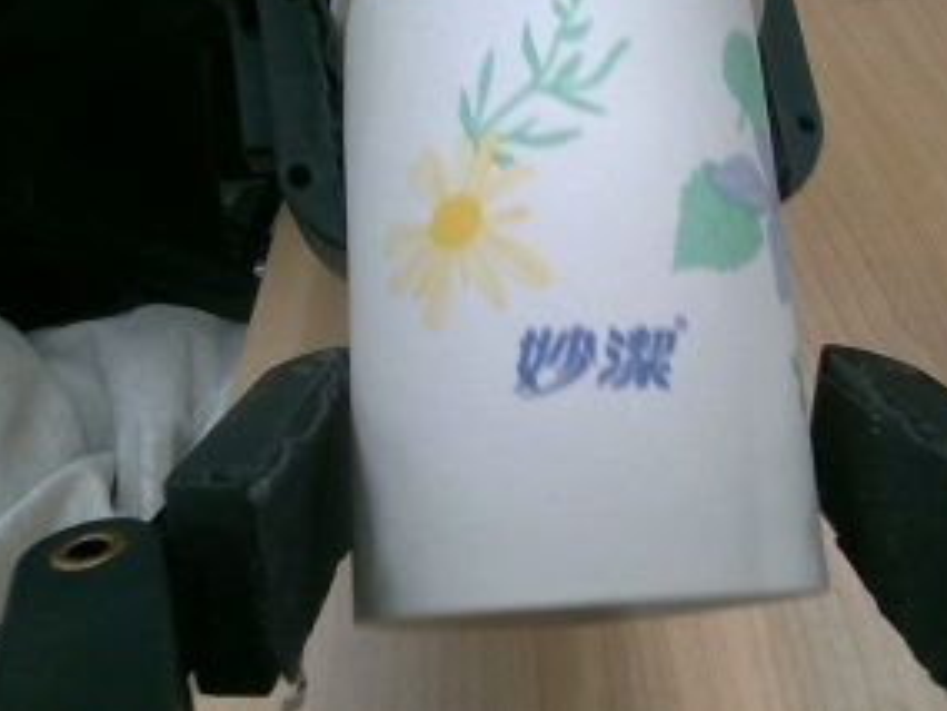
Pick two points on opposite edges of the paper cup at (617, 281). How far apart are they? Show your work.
True size ≈ 4.9 cm
Opposite edges: (350, 289), (786, 276)
Size in pixels = √((786 - 350)² + (289 - 276)²) = 436 px
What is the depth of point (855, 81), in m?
0.349
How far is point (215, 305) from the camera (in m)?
0.351
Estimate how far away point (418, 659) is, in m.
0.210
